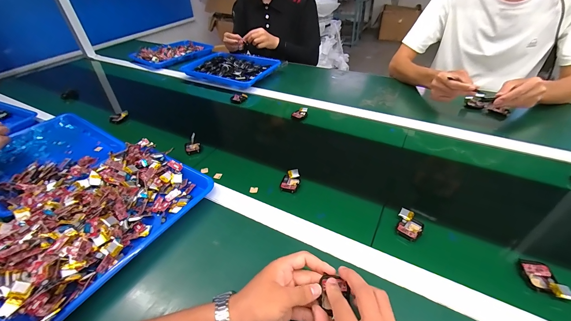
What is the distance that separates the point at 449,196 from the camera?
1008 mm

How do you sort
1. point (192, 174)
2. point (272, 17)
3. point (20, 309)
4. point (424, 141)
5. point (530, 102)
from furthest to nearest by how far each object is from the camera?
1. point (272, 17)
2. point (424, 141)
3. point (530, 102)
4. point (192, 174)
5. point (20, 309)

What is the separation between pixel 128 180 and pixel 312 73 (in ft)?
2.261

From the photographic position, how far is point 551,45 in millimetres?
716

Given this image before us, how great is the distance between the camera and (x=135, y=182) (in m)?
0.505

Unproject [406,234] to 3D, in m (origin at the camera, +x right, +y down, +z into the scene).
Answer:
(0.201, 0.123, 0.422)

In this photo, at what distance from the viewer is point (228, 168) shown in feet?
2.055

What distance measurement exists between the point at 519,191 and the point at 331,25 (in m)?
1.364

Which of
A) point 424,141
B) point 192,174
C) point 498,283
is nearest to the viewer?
point 498,283

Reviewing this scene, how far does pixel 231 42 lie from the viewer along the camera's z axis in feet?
3.185

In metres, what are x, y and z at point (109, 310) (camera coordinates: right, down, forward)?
(-0.246, 0.211, 0.358)

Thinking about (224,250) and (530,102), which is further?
(530,102)

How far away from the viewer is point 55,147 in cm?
64.5

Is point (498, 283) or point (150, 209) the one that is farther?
point (150, 209)

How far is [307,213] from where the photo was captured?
0.514 m

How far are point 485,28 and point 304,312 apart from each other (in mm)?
928

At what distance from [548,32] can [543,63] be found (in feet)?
0.318

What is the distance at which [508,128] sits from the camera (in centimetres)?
71.8

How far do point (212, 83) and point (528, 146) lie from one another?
0.933 metres

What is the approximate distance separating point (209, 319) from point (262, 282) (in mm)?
70

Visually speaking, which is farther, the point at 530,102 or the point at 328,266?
the point at 530,102

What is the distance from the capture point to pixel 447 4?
0.784 meters

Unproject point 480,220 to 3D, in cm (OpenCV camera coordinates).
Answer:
(95.0, 29.2, 123.8)
